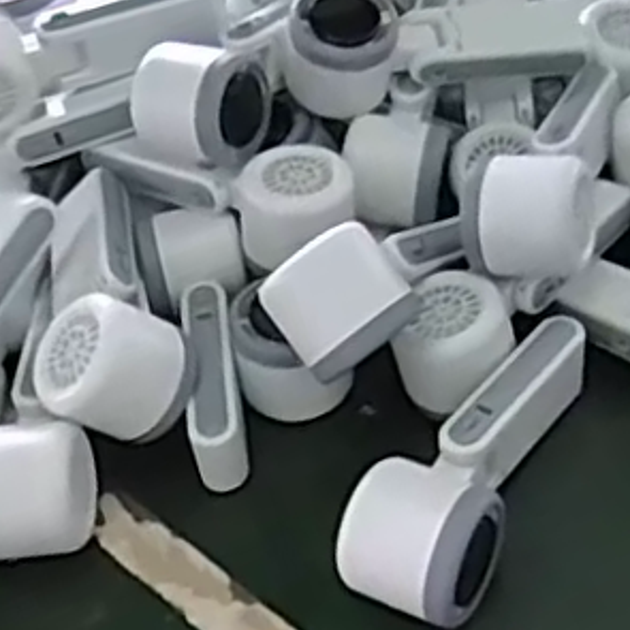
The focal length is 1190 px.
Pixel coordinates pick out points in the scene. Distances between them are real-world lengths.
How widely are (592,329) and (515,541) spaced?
0.389 ft

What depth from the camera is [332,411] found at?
0.60 metres

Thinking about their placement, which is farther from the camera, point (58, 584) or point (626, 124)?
point (626, 124)

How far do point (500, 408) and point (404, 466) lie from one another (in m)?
0.05

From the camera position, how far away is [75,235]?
612mm

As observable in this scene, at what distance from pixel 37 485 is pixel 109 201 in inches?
6.60

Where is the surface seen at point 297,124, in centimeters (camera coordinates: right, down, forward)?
(-0.9, -10.6, 65.6)

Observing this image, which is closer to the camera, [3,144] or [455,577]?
[455,577]

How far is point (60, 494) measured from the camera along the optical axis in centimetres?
52.3

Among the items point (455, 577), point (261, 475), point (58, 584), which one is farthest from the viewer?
point (261, 475)

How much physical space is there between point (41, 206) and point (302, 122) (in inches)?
6.18

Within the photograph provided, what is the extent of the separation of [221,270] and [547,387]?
0.587 feet

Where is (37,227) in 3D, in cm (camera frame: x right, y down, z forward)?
(-13.3, -4.3, 57.8)

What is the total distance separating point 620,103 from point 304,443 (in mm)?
251

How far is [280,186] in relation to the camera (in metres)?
0.59

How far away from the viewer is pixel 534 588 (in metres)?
0.51

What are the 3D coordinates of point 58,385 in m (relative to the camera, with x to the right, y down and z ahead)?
(-0.115, 0.031, 0.543)

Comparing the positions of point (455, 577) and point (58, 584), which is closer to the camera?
point (455, 577)

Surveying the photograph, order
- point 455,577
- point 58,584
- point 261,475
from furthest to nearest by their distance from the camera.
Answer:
point 261,475 > point 58,584 > point 455,577

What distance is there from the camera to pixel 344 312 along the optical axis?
20.54 inches

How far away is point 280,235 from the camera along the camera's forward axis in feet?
1.94

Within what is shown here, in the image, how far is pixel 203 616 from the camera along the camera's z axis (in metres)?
0.52

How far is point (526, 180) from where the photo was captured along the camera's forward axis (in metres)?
0.55
